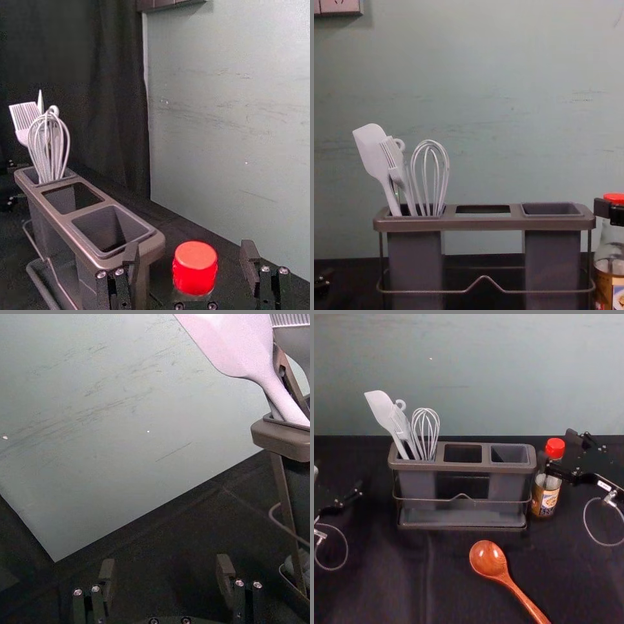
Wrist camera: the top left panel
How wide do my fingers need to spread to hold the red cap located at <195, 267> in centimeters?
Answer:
3.3 centimeters.
